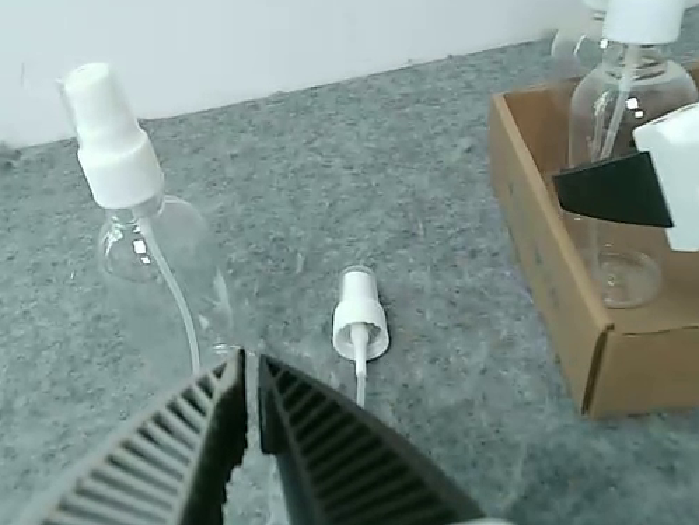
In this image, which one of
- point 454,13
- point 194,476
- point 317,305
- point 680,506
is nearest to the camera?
point 194,476

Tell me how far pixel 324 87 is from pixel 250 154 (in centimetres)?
10.4

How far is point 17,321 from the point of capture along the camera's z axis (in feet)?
1.322

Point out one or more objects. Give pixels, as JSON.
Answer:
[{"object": "standing bottle", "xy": [150, 247]}]

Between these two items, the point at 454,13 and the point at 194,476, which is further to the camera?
the point at 454,13

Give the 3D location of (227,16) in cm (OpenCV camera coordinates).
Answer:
(-10.8, -21.8, 55.2)

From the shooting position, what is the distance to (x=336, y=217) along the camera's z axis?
1.476 ft

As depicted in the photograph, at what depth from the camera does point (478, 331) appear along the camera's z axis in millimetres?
351

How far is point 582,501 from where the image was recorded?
26.9 centimetres

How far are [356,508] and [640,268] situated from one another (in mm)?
297

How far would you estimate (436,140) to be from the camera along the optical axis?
497mm

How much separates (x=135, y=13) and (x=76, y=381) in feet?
1.116

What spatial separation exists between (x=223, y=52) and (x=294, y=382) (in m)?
0.515

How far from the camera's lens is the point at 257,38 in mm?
570

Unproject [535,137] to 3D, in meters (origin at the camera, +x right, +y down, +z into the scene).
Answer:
(0.116, -0.078, 0.406)

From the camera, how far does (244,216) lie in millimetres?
464

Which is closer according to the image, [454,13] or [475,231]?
[475,231]

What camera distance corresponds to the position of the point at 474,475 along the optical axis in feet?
0.934
